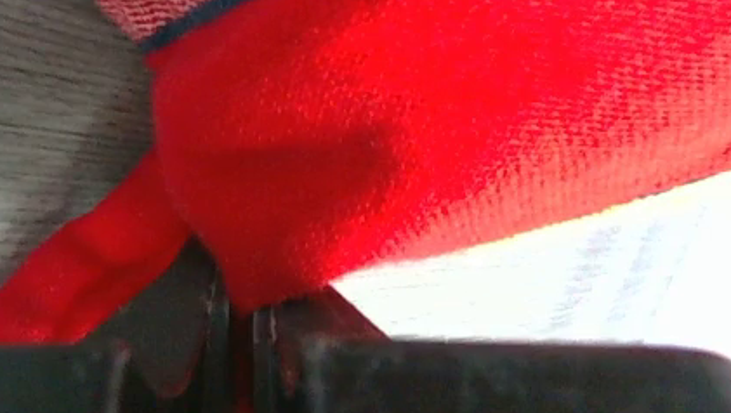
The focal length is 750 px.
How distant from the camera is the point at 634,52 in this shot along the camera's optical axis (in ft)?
0.27

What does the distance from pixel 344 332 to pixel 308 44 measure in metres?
0.03

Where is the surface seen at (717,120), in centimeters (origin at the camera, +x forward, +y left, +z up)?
(8.8, -3.8, 1.0)

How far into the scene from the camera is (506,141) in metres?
0.09

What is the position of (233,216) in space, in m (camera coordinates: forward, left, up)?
(0.102, 0.018, -0.001)

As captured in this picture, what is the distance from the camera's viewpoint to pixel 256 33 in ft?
0.32

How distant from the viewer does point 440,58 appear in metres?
0.09

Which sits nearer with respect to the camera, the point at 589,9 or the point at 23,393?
the point at 23,393

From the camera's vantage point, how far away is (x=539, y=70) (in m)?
0.09

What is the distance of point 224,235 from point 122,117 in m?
0.06

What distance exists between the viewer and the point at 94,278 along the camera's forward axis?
0.14 meters

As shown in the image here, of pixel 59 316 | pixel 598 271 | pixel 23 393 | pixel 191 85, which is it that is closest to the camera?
pixel 23 393

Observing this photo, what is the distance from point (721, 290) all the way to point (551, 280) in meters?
0.44

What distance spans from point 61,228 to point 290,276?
0.07 meters

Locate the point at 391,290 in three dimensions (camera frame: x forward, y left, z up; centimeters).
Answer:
(28.9, -0.9, -3.1)

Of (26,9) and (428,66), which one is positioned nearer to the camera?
(428,66)

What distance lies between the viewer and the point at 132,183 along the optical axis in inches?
5.80

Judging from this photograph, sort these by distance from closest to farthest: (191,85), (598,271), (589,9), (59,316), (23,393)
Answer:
1. (23,393)
2. (589,9)
3. (191,85)
4. (59,316)
5. (598,271)

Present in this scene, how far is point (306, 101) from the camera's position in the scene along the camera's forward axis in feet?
0.31

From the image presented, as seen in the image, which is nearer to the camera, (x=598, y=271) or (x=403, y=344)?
(x=403, y=344)

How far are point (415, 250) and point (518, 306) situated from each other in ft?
1.09

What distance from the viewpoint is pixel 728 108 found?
3.42 inches
